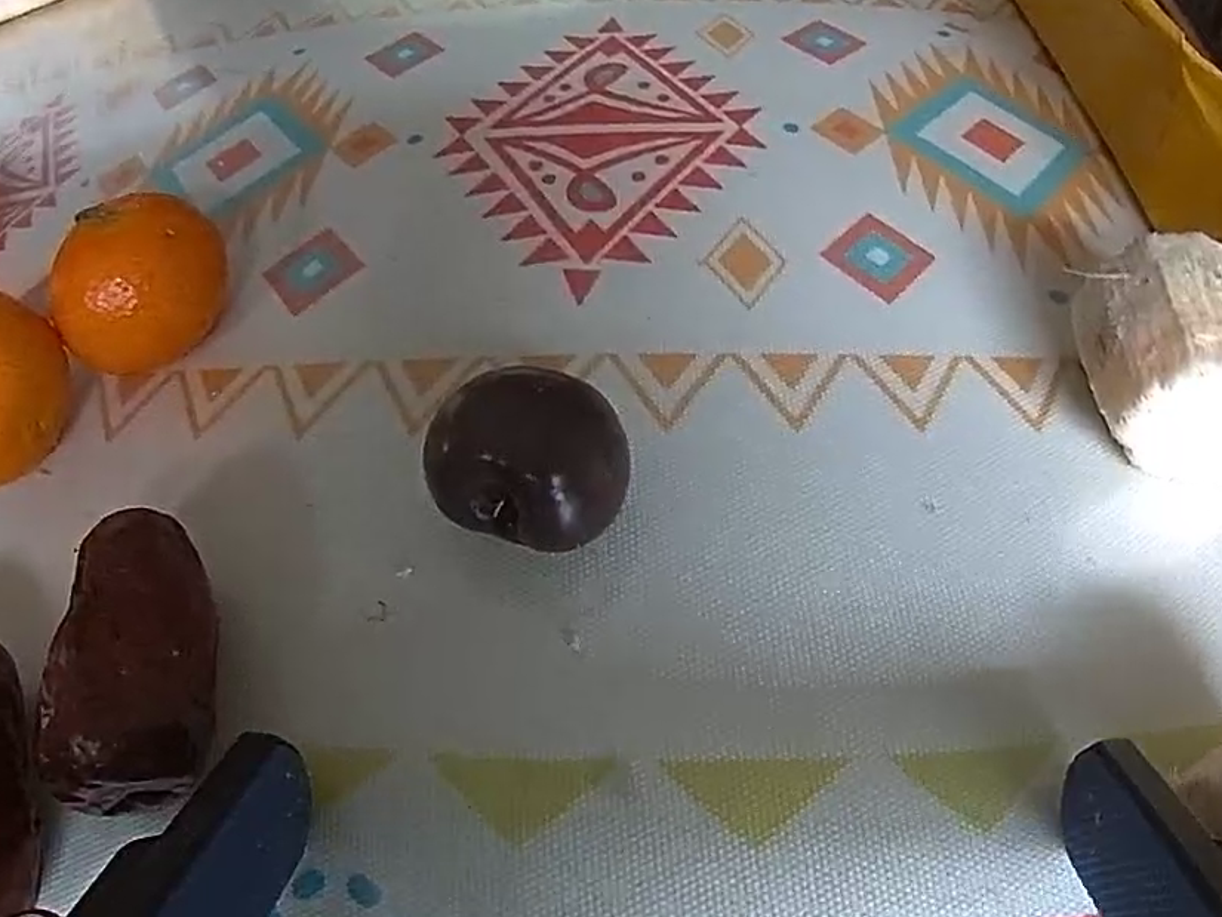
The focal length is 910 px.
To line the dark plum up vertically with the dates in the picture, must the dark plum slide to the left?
yes
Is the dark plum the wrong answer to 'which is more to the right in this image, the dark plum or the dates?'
no
